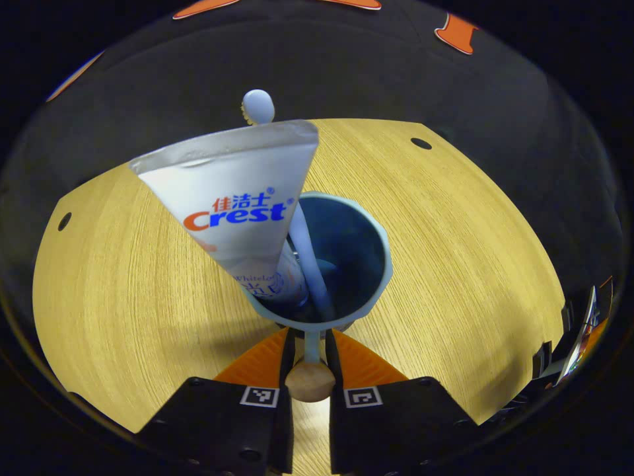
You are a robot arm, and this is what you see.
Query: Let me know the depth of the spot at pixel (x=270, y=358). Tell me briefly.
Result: I'd estimate 90 mm.
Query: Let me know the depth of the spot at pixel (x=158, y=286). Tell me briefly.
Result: I'd estimate 205 mm.
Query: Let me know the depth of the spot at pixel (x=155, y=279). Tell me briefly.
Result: I'd estimate 209 mm.
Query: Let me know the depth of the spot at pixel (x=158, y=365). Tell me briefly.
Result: I'd estimate 151 mm.
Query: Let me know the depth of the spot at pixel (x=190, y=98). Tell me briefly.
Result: I'd estimate 238 mm.
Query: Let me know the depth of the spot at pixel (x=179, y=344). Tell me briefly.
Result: I'd estimate 173 mm.
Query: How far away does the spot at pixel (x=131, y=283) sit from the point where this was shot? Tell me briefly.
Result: Maybe 201 mm.
